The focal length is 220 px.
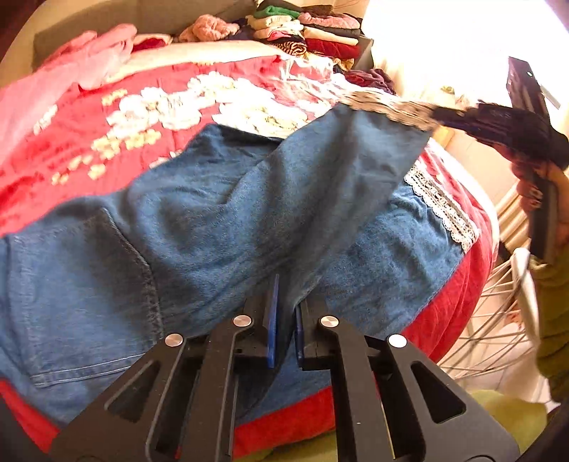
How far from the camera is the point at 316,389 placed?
10.2 centimetres

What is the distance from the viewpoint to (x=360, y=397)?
41 mm

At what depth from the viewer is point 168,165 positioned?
161 millimetres

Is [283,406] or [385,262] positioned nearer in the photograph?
[283,406]

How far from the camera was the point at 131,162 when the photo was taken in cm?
17.4

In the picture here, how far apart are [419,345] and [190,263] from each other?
0.193m

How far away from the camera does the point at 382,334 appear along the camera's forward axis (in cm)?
12.7

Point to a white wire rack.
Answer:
(498, 320)

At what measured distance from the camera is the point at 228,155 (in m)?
0.184

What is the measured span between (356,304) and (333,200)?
0.236 ft

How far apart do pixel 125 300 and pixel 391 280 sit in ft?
0.601

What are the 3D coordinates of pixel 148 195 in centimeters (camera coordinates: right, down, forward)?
(-8.7, -2.0, 12.1)

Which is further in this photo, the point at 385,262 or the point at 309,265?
the point at 385,262

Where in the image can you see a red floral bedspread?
[71, 149]

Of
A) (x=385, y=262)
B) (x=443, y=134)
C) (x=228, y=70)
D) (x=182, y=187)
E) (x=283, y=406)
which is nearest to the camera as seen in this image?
(x=283, y=406)

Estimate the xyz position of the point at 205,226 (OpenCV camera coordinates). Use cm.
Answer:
(-4.4, 0.0, 11.8)

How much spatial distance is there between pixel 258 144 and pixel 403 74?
6.107 ft

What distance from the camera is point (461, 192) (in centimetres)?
26.4

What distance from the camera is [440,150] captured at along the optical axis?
42.5 centimetres
